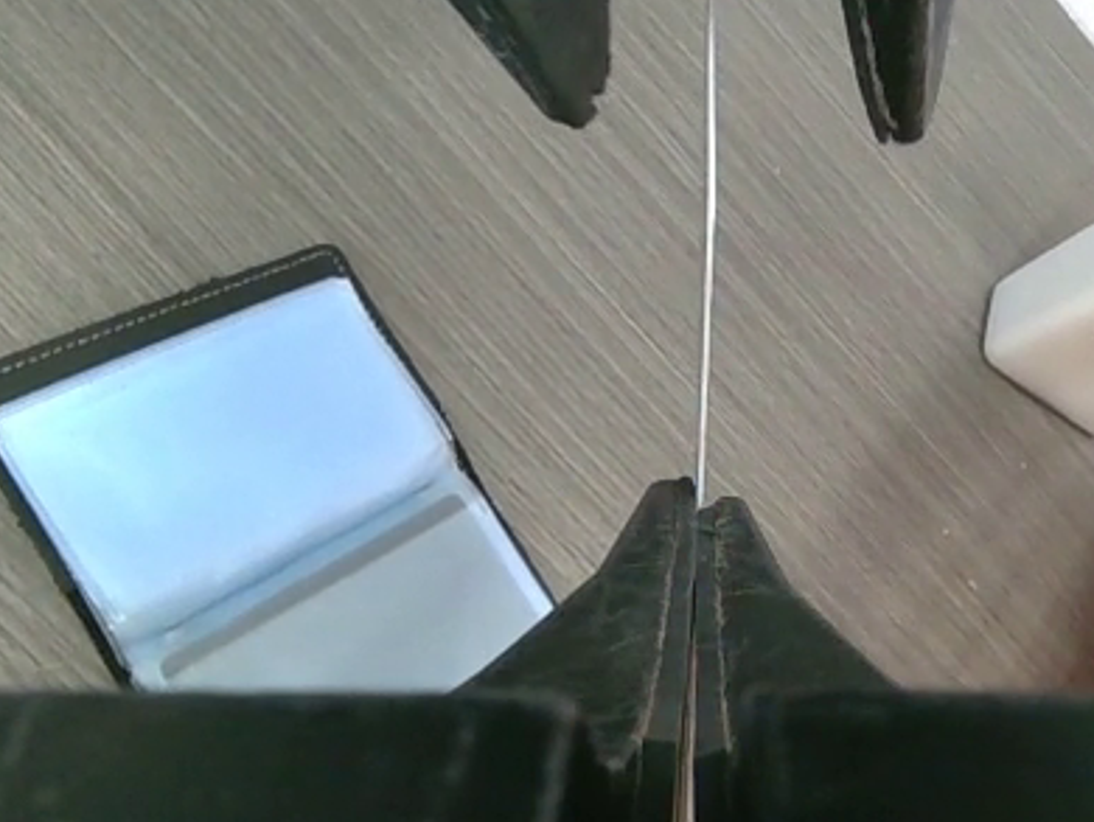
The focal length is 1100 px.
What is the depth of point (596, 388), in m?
0.350
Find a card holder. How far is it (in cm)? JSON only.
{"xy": [239, 481], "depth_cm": 27.4}
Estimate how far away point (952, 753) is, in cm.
3.3
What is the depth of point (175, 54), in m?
0.316
